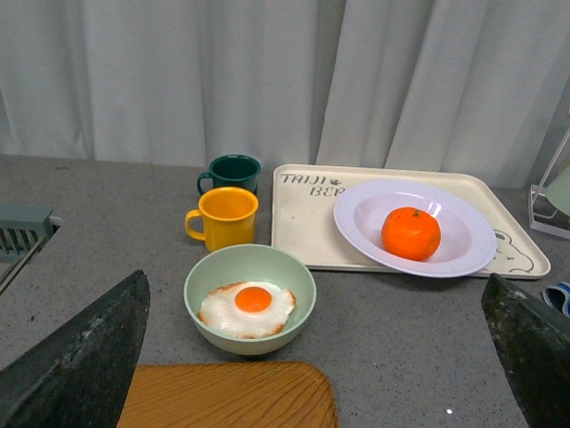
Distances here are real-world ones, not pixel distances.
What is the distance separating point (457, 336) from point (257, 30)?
0.50m

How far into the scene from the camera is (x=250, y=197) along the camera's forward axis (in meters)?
0.53

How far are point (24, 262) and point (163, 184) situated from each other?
235mm

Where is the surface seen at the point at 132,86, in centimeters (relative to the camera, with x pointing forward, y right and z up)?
(65.1, -25.1, 21.0)

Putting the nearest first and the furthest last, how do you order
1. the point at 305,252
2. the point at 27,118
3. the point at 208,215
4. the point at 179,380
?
the point at 179,380
the point at 208,215
the point at 305,252
the point at 27,118

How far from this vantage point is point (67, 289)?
18.31 inches

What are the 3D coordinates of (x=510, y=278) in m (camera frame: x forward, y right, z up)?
(0.536, 0.300, -0.085)

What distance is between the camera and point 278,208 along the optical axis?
0.63m

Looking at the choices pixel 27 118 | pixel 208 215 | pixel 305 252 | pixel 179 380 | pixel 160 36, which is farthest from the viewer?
pixel 27 118

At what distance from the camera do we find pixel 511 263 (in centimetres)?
56.0

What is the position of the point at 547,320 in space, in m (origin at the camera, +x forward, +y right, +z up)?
(0.080, 0.052, -0.021)

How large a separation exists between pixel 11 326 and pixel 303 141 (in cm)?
49.8

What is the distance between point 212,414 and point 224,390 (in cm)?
2.4

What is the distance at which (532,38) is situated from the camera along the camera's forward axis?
1.949 feet

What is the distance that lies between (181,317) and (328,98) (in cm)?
41.2

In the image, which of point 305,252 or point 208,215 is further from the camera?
point 305,252

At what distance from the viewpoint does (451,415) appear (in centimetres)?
36.4

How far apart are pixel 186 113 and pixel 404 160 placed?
391mm

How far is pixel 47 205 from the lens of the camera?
0.61m

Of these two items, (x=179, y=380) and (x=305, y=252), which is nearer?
(x=179, y=380)

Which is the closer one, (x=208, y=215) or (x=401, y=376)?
(x=401, y=376)

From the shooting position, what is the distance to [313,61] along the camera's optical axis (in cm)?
62.6

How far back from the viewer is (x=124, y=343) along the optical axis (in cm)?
8.4
